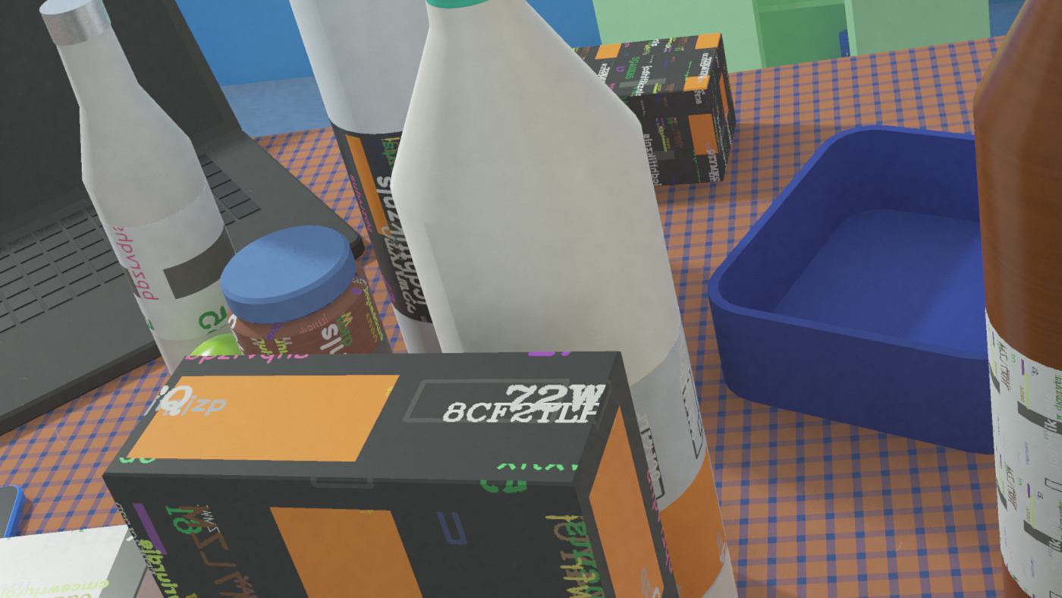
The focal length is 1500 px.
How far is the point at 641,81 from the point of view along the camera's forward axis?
0.904 metres

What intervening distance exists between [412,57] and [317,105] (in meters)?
2.716

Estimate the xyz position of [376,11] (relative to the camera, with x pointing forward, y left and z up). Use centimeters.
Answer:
(68.5, 7.0, 13.1)

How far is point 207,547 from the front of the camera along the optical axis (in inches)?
18.63

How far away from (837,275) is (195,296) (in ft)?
1.139

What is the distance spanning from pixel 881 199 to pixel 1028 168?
40.4 centimetres

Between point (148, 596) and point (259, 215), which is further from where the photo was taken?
point (259, 215)

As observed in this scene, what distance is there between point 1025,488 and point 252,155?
0.672 m

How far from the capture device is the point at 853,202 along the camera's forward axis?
84.5 centimetres

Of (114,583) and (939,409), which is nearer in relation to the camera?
(114,583)

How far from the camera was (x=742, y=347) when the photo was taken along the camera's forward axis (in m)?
0.723

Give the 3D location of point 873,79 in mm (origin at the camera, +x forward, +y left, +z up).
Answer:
(977, -223, 143)

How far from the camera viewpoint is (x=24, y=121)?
1059 millimetres

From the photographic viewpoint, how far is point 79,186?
3.493 feet

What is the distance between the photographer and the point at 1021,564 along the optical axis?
1.808 ft

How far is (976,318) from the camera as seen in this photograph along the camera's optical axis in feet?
2.465

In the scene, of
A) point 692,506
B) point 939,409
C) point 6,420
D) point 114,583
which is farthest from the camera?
point 6,420
